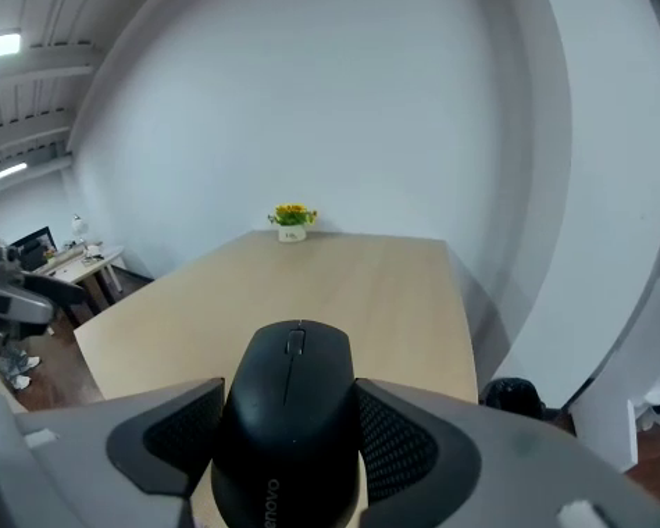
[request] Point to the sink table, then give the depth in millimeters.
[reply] I don't see the sink table anywhere in the frame.
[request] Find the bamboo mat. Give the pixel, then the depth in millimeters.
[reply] I can't spot any bamboo mat.
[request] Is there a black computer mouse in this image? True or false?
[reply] True
